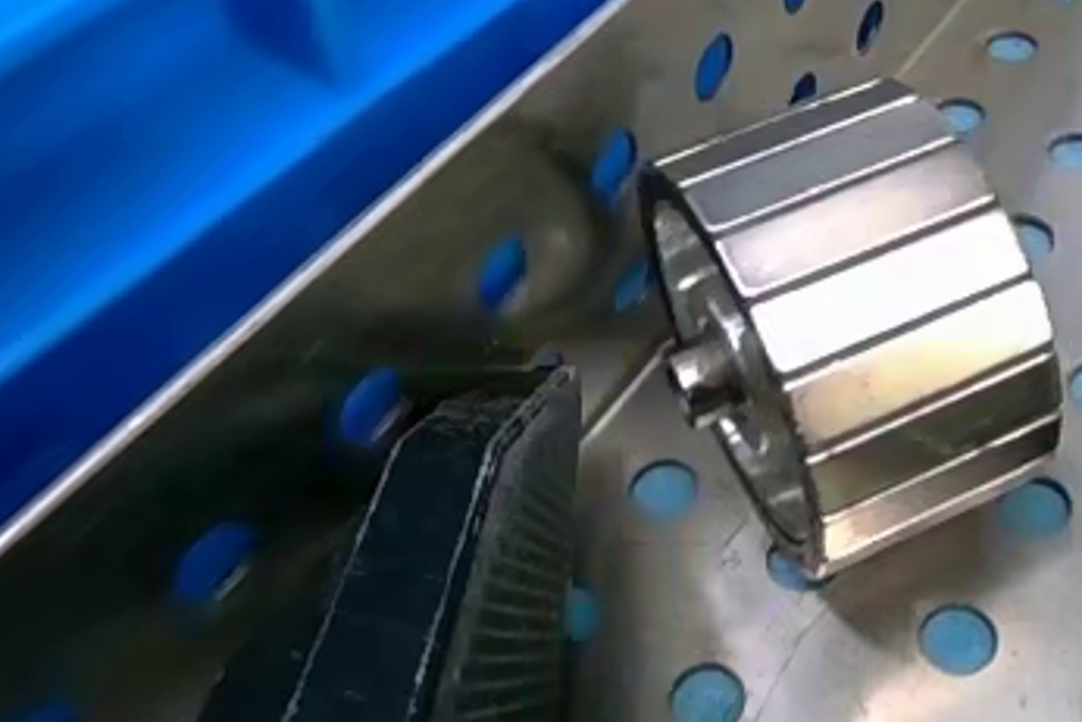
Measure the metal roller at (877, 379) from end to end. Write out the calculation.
Physical span ≈ 3.4 cm
Endpoints: (757, 125), (943, 518)
Apparent span = √((943 - 757)² + (518 - 125)²) = 435 px
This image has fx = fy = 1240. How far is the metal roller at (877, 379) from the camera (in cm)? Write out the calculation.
Depth = focal length × physical span / apparent span = 1240 × 3.4 / 435 = 9.7 cm
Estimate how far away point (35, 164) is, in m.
0.077
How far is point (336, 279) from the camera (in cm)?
8.0
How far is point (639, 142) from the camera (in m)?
0.107
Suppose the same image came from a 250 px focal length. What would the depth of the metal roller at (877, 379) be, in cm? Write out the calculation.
Depth = focal length × physical span / apparent span = 250 × 3.4 / 435 = 2.0 cm
